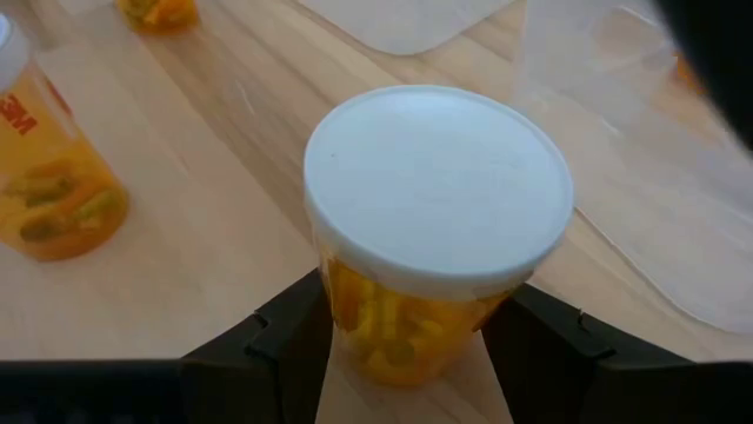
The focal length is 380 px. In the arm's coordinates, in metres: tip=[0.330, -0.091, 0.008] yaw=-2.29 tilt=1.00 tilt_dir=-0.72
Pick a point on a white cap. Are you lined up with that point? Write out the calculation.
White cap: pixel (438, 174)
Going straight down, the gripper lands at: (411, 279)
Gap right in the picture ≈ 0.000 m
Gap up in the picture ≈ -0.006 m, after correcting for the viewing angle (in raw pixels, the point is above the landing spot)
Picture right, in the arm's axes = (cos(yaw), sin(yaw)) = (cos(-2.29), sin(-2.29)) = (-0.659, -0.752)
Picture up, in the arm's axes = (-sin(yaw), cos(yaw)) = (0.752, -0.659)
Move = gap right × picture right + gap up × picture up = 0.000 × (-0.659, -0.752) + (-0.006) × (0.752, -0.659) = (-0.005, 0.004) m
New position = tip + move = (0.330, -0.091) + (-0.005, 0.004) = (0.325, -0.087) m
Length of the move = √((-0.005)² + 0.004²) = 0.006 m
Lined up (within 0.02 m)? 0.006 < 0.02, so yes
